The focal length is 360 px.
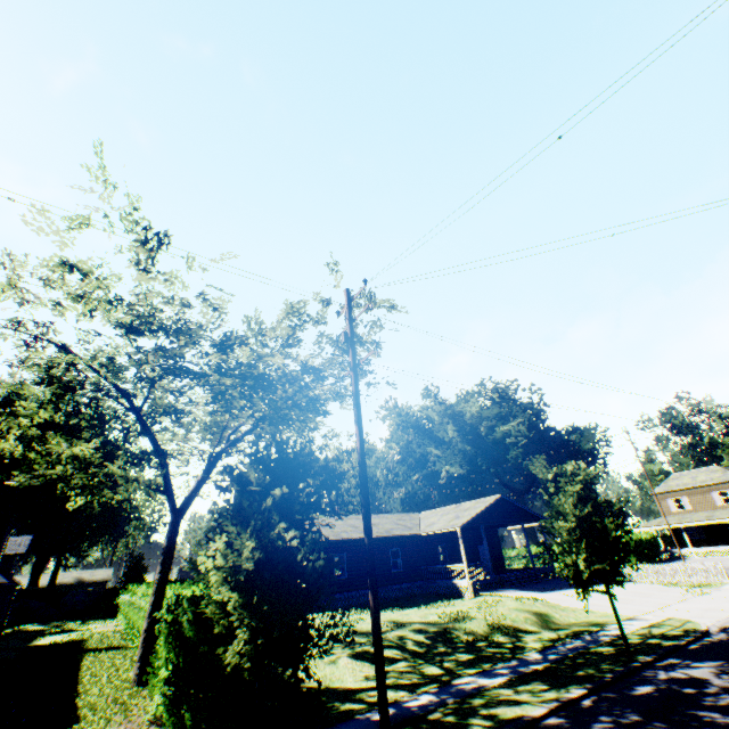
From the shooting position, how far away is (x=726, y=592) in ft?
67.9

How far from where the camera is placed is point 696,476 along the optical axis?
160 ft

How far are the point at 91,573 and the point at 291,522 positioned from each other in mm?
92138

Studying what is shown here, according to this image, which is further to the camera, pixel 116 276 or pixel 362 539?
pixel 362 539

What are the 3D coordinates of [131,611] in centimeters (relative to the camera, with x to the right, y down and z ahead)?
(-1504, 1592, 2353)

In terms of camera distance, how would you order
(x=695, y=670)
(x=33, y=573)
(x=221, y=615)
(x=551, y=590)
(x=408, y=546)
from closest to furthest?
(x=221, y=615) < (x=695, y=670) < (x=551, y=590) < (x=408, y=546) < (x=33, y=573)

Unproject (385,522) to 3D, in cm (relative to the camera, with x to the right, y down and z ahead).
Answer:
(186, 1389, 3209)

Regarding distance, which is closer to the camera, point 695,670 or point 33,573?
point 695,670

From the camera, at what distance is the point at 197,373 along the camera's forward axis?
1065 centimetres

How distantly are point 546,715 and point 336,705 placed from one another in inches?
221

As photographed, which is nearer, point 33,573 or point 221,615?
point 221,615

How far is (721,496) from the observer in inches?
1857

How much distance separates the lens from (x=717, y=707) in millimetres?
8109

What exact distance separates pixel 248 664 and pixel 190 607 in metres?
2.93

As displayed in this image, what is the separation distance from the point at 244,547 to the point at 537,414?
79002 mm

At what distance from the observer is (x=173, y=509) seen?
1425cm

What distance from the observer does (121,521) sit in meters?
70.6

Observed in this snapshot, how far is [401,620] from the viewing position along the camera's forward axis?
1839 cm

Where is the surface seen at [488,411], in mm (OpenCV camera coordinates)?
(25832, 9881, 76188)

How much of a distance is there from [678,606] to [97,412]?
27478mm

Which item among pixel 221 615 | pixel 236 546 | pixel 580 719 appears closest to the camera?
pixel 236 546

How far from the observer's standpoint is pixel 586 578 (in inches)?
500

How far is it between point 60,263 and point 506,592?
2906 cm
